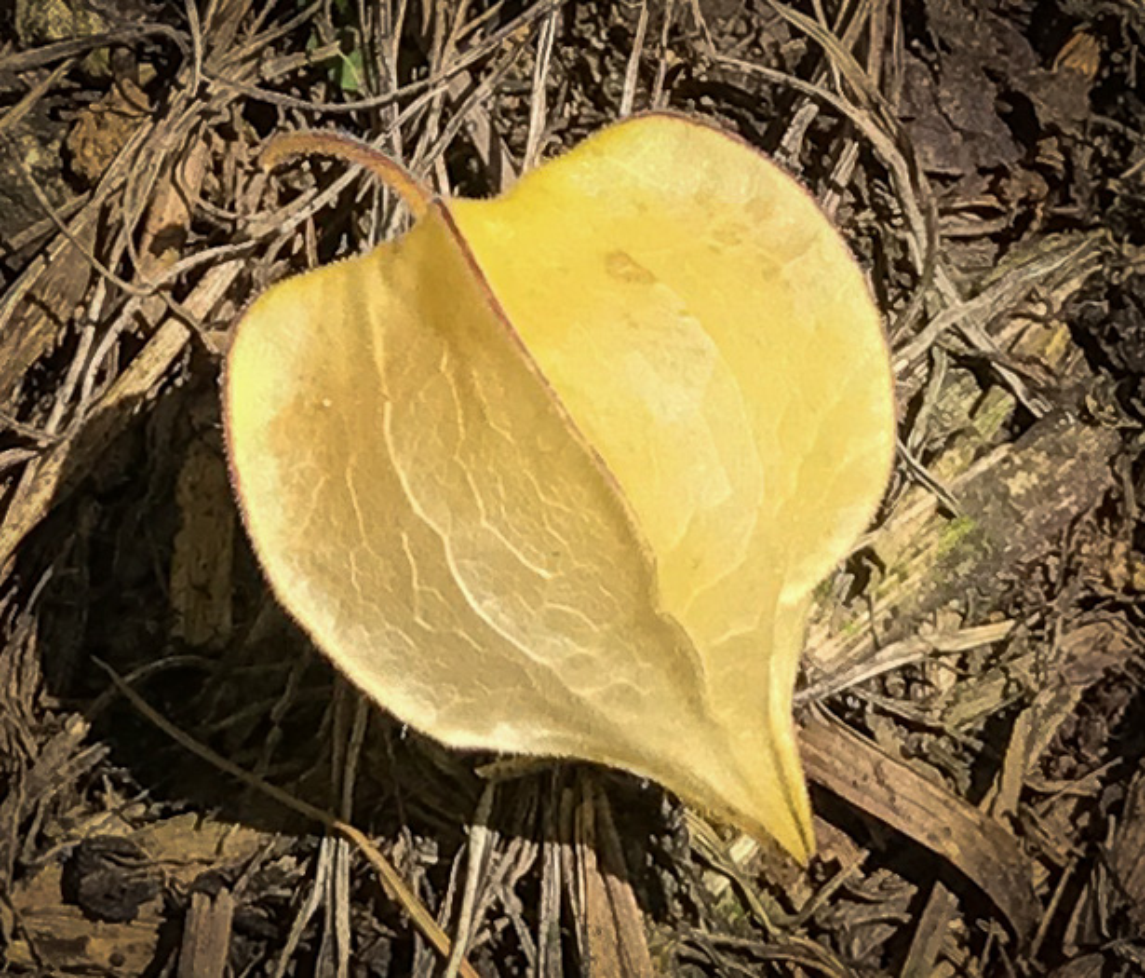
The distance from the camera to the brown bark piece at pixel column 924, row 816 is 18.6 centimeters.
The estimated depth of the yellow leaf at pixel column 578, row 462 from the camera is 14.3 centimeters.
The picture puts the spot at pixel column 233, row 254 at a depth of 19.1 centimeters.
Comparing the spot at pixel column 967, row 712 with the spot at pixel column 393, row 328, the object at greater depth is the spot at pixel column 967, row 712.
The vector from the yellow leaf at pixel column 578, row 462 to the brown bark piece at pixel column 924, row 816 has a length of 6.2 centimeters.
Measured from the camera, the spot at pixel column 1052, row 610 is 19.0 centimeters away.
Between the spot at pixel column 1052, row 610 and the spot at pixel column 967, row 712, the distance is 1.3 centimeters.
